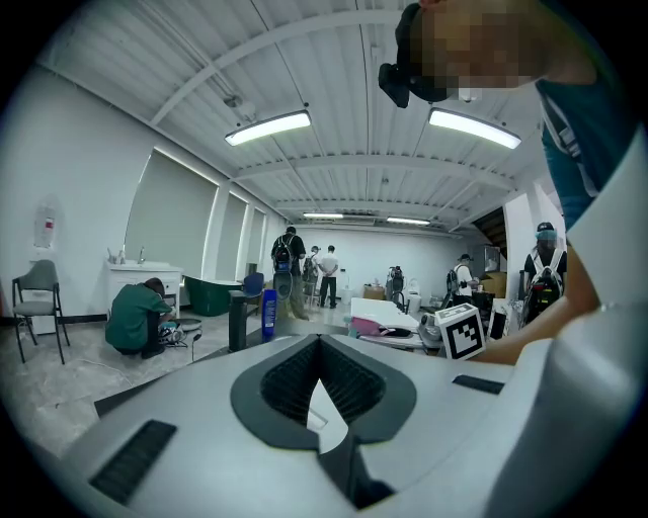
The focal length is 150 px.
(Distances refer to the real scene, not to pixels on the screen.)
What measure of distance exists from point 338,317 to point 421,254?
3256 millimetres

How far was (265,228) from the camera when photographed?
470.3 centimetres

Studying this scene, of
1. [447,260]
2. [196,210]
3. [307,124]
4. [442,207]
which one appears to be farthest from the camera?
[447,260]

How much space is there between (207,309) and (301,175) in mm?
3262

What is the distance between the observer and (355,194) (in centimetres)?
371.5

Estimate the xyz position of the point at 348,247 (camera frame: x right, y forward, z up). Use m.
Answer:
(0.824, 4.857, 0.375)

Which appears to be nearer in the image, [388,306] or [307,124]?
[307,124]

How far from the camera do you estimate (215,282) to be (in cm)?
237.2

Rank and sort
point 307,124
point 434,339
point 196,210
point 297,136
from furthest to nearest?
point 196,210
point 297,136
point 307,124
point 434,339

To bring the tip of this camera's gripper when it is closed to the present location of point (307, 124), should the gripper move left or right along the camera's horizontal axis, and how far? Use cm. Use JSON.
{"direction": "left", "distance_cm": 18.7}

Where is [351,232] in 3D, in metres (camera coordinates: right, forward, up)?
(0.920, 4.811, 0.863)

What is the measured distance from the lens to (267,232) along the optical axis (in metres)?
4.762

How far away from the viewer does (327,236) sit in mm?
5008

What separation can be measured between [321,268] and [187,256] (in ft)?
10.630

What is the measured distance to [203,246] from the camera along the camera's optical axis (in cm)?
270.3

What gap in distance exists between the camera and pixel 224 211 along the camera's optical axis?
299.0 centimetres

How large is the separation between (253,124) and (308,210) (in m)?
3.323

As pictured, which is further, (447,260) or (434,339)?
(447,260)

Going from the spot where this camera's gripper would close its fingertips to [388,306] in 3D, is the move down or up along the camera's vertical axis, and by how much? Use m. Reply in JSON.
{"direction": "down", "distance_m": 0.709}

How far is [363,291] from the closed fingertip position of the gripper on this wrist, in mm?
4923

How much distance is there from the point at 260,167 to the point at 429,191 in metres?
3.725

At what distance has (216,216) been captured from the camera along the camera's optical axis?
283.6 cm

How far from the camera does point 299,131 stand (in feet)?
6.042

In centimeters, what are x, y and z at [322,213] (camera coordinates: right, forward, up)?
(-2.1, 447.9, 135.7)

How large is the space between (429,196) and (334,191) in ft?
7.769

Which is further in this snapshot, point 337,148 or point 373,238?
point 373,238

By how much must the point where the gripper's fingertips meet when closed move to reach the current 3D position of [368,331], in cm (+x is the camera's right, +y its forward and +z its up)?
(6.6, 12.3, -6.6)
